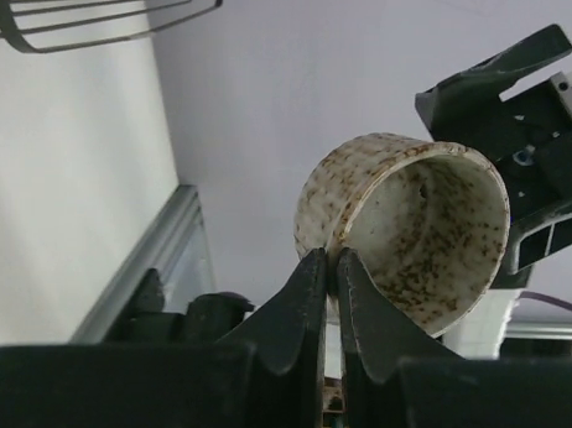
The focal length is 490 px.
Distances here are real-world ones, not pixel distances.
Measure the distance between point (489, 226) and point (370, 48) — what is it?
587 millimetres

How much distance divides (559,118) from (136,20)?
0.53 metres

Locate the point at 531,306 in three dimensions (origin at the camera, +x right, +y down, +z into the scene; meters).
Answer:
(0.466, 0.175, 0.883)

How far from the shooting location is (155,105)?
0.70 meters

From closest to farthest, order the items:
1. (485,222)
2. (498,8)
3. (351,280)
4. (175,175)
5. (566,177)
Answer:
(351,280)
(485,222)
(566,177)
(498,8)
(175,175)

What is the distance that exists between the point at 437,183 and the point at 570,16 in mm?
617

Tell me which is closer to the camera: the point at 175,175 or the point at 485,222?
the point at 485,222

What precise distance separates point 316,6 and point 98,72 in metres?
0.31

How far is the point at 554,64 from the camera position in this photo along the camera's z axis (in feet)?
2.14

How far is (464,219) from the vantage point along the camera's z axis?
0.17 metres

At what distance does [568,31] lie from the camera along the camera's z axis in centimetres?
63.2

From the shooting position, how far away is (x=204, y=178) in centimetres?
85.9

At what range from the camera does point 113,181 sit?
0.59m

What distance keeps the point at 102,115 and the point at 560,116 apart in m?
0.47

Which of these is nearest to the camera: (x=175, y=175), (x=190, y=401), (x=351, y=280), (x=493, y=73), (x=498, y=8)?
(x=190, y=401)

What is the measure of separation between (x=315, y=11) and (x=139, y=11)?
9.34 inches

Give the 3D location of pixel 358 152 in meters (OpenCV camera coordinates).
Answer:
(0.024, -0.020, 0.159)

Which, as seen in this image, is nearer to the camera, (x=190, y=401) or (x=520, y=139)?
(x=190, y=401)

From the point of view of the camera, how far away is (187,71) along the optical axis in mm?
758

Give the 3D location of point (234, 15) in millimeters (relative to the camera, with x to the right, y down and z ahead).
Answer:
(-74, -290, 702)

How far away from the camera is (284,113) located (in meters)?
0.77

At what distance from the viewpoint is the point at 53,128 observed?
473 millimetres

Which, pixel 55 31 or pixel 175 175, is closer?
pixel 55 31
